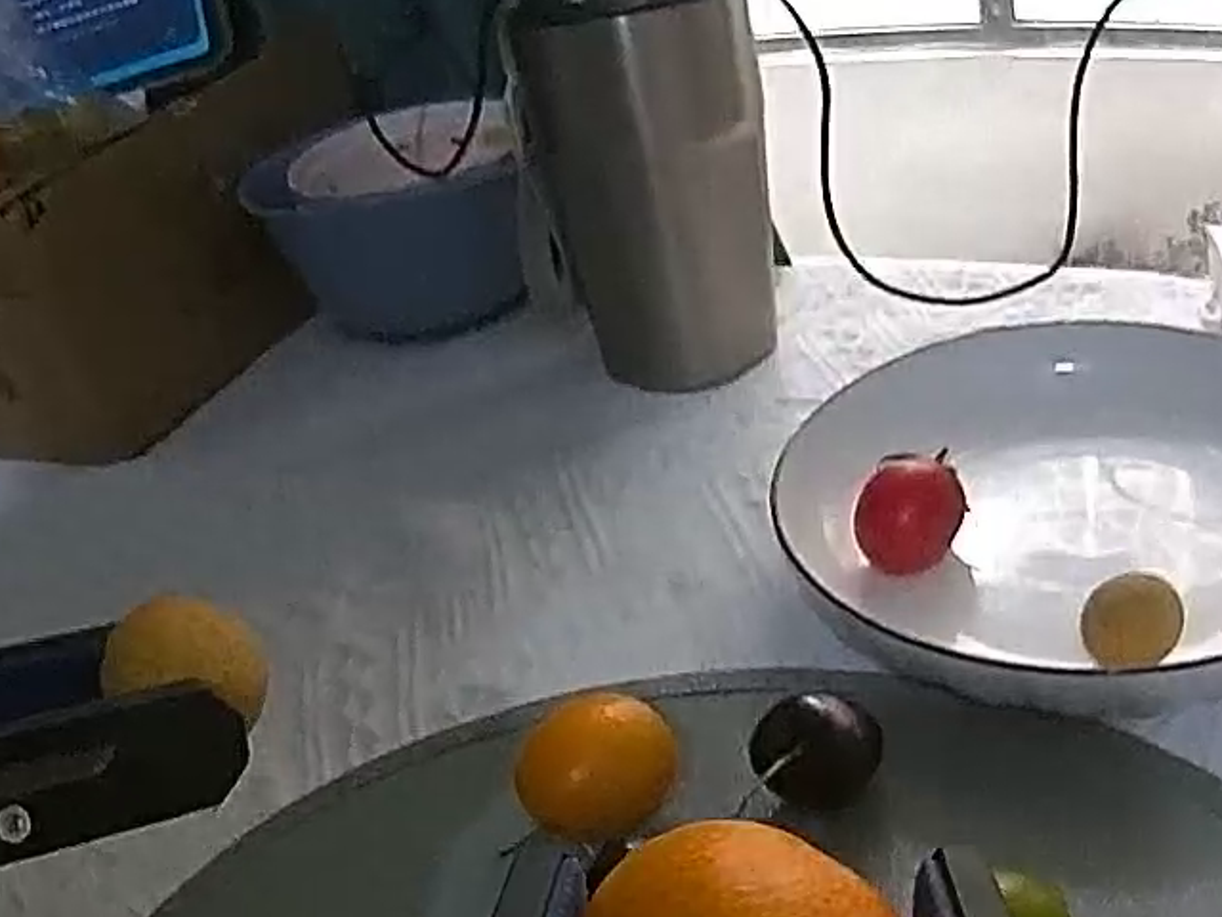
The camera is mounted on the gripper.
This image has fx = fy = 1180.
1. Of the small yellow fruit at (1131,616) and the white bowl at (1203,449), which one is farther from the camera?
white bowl
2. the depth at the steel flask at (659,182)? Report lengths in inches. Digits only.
15.5
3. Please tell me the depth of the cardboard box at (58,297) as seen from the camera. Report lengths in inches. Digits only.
16.4
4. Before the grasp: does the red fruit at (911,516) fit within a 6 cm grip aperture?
Yep
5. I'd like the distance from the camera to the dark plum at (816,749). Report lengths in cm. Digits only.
25.2
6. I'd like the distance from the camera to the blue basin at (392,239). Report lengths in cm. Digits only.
46.5
